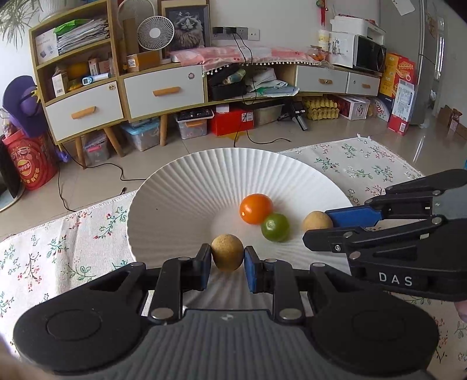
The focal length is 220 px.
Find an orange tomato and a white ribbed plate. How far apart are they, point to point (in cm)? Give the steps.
Orange tomato: at (256, 206), depth: about 20.3 cm
White ribbed plate: at (188, 203), depth: about 21.4 cm
Difference across the image: about 6.6 cm
Depth difference = 21.4 - 20.3 = 1.1 cm
Straight-line distance = sqrt(difference across the image^2 + depth difference^2) = sqrt(6.6^2 + 1.1^2) = 6.7 cm
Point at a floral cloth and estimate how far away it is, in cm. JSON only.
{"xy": [46, 260], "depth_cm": 18.3}
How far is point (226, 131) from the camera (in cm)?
110.7
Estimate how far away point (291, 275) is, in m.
0.090
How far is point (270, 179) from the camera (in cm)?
24.7
